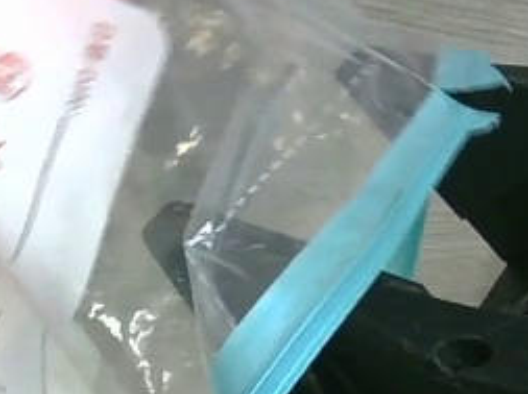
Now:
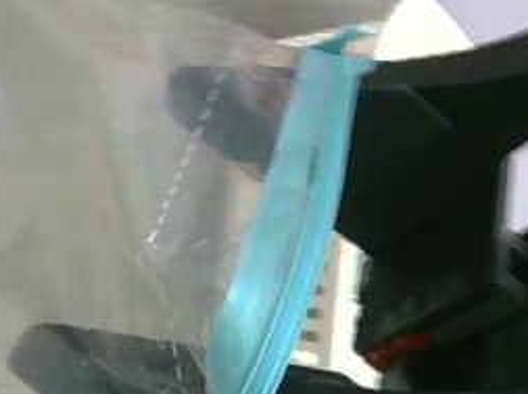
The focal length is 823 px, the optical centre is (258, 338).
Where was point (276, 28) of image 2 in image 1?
out of view
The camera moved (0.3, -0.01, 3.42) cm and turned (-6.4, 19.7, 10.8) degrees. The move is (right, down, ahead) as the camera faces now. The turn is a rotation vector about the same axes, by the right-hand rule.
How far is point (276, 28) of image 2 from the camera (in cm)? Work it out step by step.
In image 1: out of view, so can't triangulate
Depth by eye ≈ 46.3 cm
